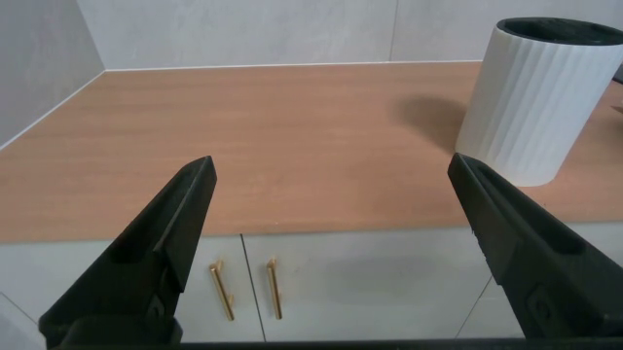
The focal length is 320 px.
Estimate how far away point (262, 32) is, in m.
0.81
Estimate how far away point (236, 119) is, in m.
0.62
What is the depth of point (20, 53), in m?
0.58
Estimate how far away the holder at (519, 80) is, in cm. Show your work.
Actual size ≈ 14.4 cm
Edges: (483, 60), (587, 118)
Apparent size = sqrt((587 - 483)^2 + (118 - 60)^2) = 119 px
Depth = focal length * actual size / apparent size = 320 * 14.4 / 119 = 38.7 cm
